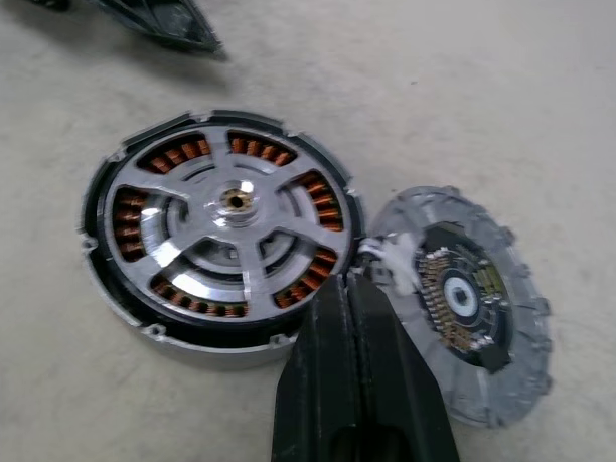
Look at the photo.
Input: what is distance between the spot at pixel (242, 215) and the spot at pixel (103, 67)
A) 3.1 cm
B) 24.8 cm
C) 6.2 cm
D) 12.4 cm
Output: D
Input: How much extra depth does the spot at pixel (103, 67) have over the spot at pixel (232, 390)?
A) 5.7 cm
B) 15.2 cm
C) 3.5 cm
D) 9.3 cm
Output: A
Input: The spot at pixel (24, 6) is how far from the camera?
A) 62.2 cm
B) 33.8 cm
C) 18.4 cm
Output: C
